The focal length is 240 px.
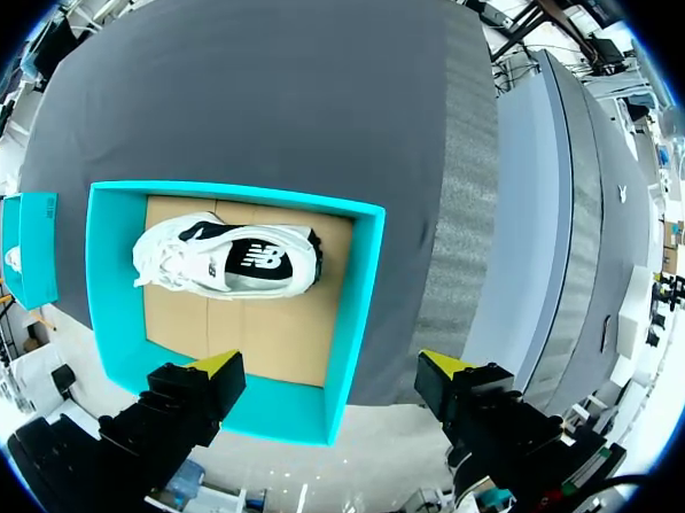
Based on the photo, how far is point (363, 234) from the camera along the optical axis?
0.881 ft

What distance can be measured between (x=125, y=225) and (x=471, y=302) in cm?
59.9

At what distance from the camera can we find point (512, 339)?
49.5cm

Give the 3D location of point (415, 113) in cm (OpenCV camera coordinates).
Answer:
(12.3, -23.6, 33.7)

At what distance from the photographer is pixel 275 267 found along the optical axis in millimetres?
295

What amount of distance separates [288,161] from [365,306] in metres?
0.238

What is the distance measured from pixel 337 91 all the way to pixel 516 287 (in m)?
0.554

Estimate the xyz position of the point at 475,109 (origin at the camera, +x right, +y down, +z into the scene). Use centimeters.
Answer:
(25.5, -27.9, 34.7)

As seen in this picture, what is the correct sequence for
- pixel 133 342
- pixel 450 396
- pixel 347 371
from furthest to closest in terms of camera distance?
pixel 133 342 > pixel 347 371 > pixel 450 396

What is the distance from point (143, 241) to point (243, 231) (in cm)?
18.2

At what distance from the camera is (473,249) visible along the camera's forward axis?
1.244 ft

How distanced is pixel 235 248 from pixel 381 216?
7.55 inches

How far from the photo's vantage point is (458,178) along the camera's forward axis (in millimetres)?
360

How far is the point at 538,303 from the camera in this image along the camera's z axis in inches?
18.23

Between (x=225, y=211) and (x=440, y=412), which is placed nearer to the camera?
(x=440, y=412)

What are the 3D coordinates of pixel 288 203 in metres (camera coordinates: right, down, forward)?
(-0.055, -0.055, 0.242)

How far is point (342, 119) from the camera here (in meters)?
0.329

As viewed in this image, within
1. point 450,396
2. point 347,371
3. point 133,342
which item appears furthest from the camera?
point 133,342

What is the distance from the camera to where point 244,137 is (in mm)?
319

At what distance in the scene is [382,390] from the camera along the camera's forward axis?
0.392 metres

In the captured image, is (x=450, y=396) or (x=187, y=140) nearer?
(x=450, y=396)

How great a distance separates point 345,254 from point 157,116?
43.2 centimetres

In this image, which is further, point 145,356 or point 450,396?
point 145,356
